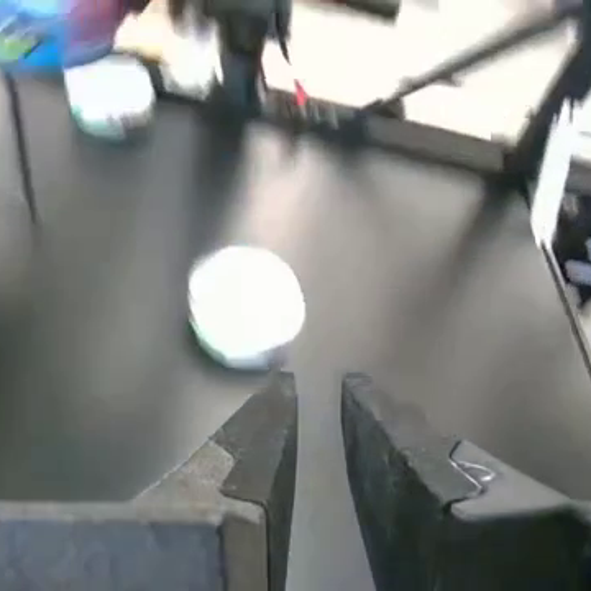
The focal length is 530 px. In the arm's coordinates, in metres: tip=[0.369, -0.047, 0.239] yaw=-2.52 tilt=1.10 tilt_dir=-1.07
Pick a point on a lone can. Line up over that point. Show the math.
Lone can: at (247, 304)
Going straight down, the gripper lands: below the image
Gap right in the image ≈ 0.018 m
Gap up in the image ≈ 0.209 m
Image right, in the arm's axes = (cos(yaw), sin(yaw)) = (cos(-2.52), sin(-2.52)) = (-0.813, -0.582)
Image up, in the arm's axes = (-sin(yaw), cos(yaw)) = (0.582, -0.813)
Move = gap right * image right + gap up * image up = 0.018 * (-0.813, -0.582) + 0.209 * (0.582, -0.813) = (0.107, -0.180) m
New position = tip + move = (0.369, -0.047) + (0.107, -0.180) = (0.476, -0.227) m
Length of the move = sqrt(0.107^2 + (-0.180)^2) = 0.209 m
Lined up already (within 0.02 m)? 0.209 >= 0.02, so no
